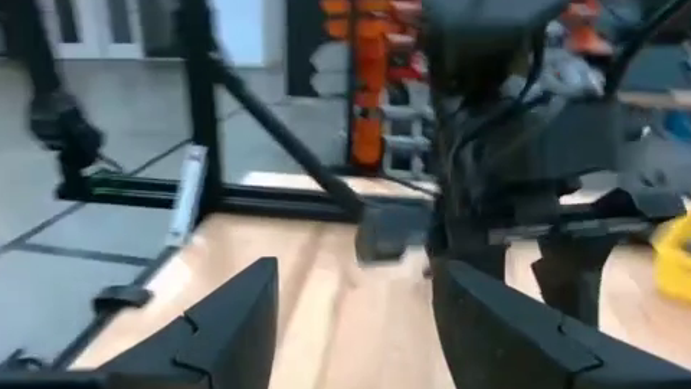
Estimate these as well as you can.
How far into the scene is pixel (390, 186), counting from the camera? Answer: 77.4 cm
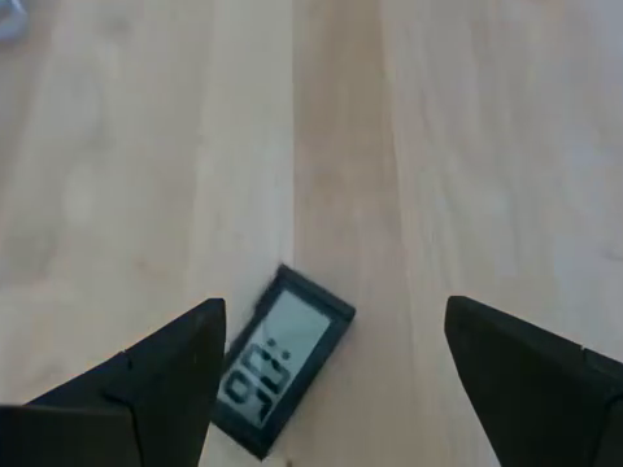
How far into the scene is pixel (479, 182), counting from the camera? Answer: 19.4 cm
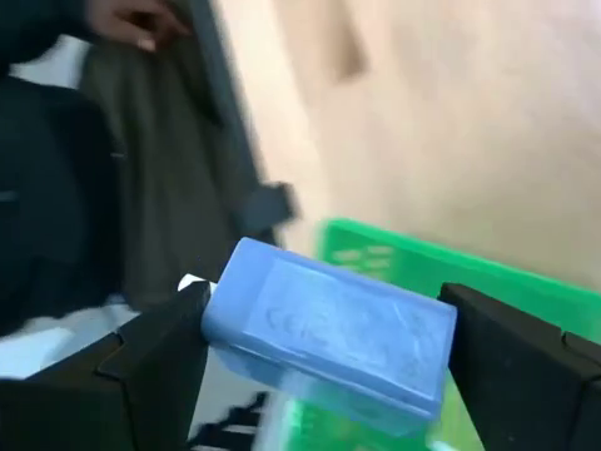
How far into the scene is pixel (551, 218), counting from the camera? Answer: 17.5 cm
